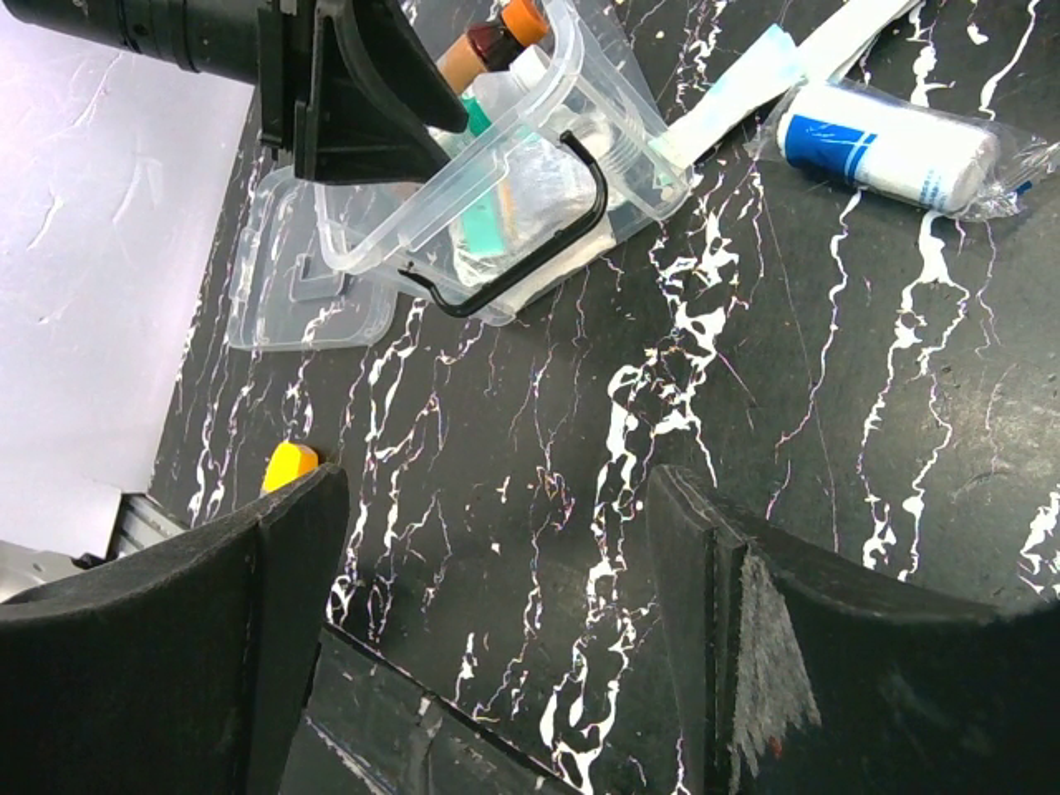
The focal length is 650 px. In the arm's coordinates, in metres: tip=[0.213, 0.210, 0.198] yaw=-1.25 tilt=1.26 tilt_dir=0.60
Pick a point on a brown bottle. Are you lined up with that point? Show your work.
Brown bottle: at (491, 45)
Going straight down, the gripper lands at: (779, 528)
Gap right in the picture ≈ -0.132 m
Gap up in the picture ≈ 0.307 m
Picture right, in the arm's axes = (cos(yaw), sin(yaw)) = (cos(-1.25), sin(-1.25)) = (0.315, -0.949)
Picture up, in the arm's axes = (-sin(yaw), cos(yaw)) = (0.949, 0.315)
Move = gap right × picture right + gap up × picture up = -0.132 × (0.315, -0.949) + 0.307 × (0.949, 0.315) = (0.250, 0.222) m
Target = tip + move = (0.213, 0.210) + (0.250, 0.222) = (0.463, 0.432) m
Length of the move = √(0.250² + 0.222²) = 0.334 m
Lined up (within 0.02 m)? 0.334 ≥ 0.02, so no
